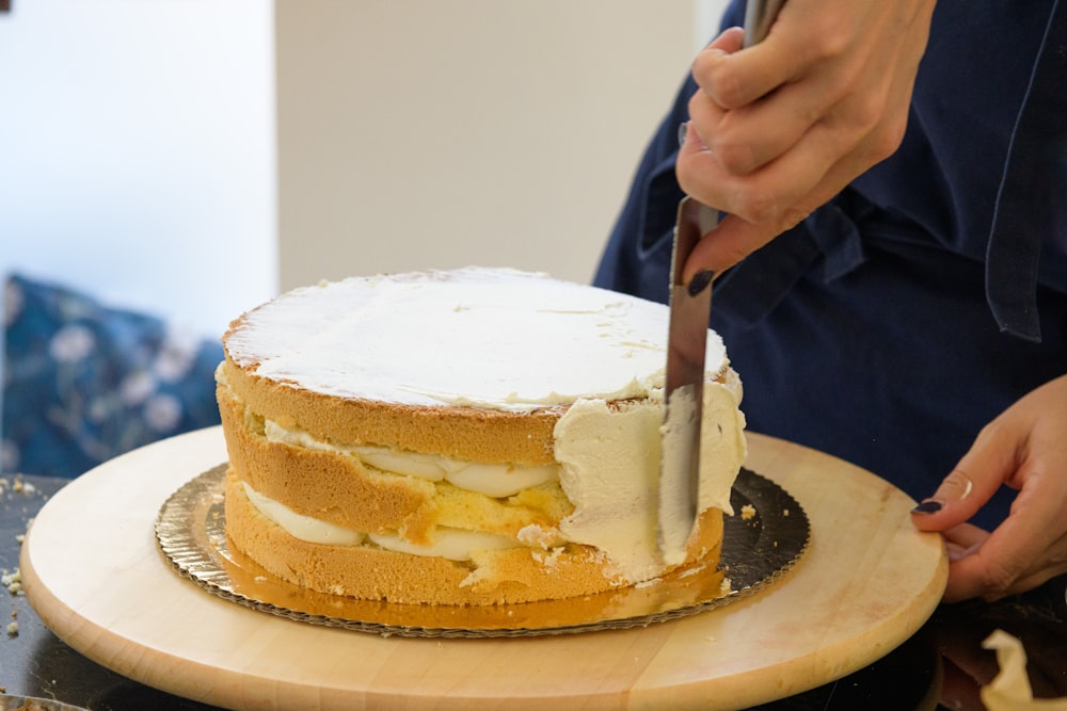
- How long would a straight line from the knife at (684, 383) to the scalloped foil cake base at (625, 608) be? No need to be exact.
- approximately 0.11 m
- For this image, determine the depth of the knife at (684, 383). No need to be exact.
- approximately 0.86 m
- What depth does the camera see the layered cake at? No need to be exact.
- approximately 0.87 m
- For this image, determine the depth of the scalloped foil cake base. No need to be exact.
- approximately 0.88 m
